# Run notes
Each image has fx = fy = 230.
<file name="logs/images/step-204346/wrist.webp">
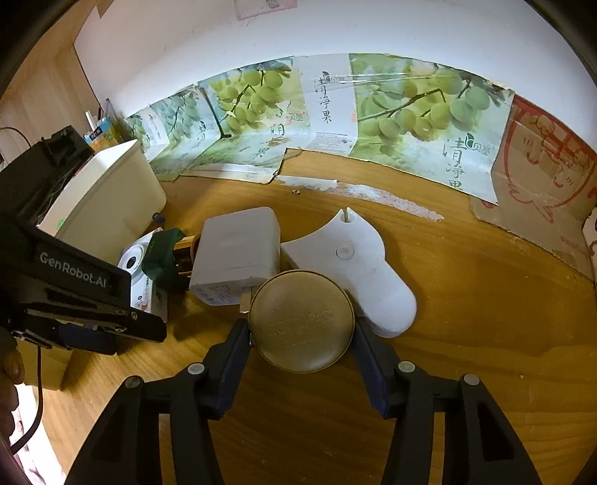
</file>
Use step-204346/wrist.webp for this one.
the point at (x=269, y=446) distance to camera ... 96 mm
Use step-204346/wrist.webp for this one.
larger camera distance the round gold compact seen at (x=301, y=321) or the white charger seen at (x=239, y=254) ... the white charger
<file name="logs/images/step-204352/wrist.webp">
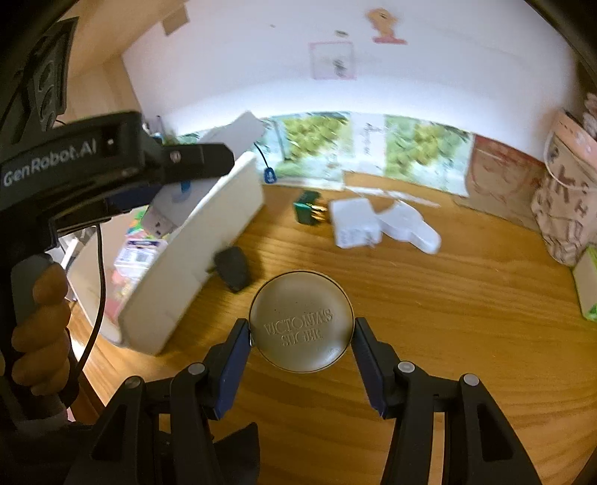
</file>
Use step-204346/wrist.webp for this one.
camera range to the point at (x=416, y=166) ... 189 mm
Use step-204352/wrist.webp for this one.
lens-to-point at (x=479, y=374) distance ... 155 mm
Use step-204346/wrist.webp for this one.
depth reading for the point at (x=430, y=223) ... 154 mm
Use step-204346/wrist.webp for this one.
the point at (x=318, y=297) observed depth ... 108 mm
